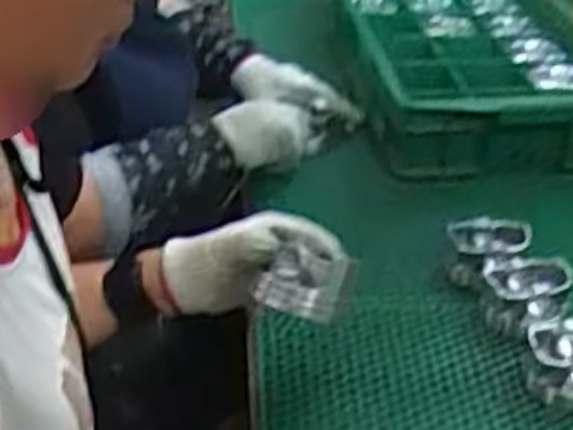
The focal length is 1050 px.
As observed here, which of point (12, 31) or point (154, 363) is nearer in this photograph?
point (12, 31)

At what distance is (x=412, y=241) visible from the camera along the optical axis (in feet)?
3.402

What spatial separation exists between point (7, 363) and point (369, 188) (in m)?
0.703

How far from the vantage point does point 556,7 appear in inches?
59.19

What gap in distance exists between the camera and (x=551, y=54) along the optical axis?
137.1 cm

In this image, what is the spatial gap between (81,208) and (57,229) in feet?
0.908

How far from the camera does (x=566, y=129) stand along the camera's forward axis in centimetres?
118.9

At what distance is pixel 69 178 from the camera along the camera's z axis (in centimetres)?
104.6

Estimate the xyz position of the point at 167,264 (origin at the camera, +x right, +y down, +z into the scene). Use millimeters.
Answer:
(-95, 39, 853)

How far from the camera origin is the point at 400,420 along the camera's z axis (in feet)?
2.857

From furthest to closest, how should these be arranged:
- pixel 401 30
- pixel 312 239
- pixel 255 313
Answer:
pixel 401 30, pixel 255 313, pixel 312 239

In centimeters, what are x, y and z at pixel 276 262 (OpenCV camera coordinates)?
(-0.7, 3.5, 78.4)

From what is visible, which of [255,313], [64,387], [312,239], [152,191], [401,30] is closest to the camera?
[64,387]

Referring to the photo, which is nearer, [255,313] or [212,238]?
[212,238]

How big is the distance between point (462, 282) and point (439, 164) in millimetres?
237

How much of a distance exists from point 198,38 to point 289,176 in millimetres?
285

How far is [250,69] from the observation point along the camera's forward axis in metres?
1.327

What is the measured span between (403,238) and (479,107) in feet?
0.682

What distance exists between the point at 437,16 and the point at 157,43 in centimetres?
44.3

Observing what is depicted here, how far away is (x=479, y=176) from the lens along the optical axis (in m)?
1.236

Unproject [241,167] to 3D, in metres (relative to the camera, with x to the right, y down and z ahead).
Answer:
(-0.047, -0.050, 1.126)

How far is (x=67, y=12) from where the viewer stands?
545mm

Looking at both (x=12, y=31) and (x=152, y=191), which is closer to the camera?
(x=12, y=31)
